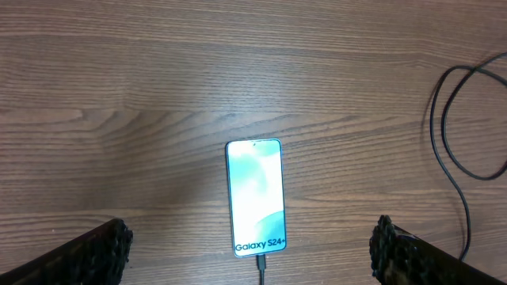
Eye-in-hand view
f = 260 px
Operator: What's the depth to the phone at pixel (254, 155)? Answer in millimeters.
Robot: The phone at pixel (254, 155) sits about 347 mm away.
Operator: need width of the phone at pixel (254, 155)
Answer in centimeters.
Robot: 7.3 cm
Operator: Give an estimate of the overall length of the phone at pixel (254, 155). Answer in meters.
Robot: Around 0.156 m, longest side.
